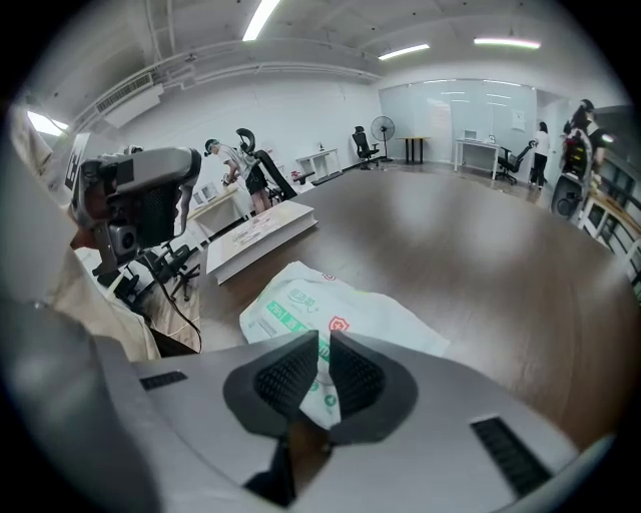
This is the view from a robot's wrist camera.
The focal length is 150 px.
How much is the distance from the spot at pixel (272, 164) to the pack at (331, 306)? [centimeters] Estimated: 107.4 centimeters.
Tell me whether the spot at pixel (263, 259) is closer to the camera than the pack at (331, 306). Nope.
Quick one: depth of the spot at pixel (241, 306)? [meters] It's 0.227 meters away.
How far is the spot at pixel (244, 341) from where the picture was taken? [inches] The spot at pixel (244, 341) sits about 7.0 inches away.
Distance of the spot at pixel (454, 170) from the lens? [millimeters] The depth is 2637 millimeters.
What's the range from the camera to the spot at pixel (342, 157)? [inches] Somewhere near 151.0 inches.
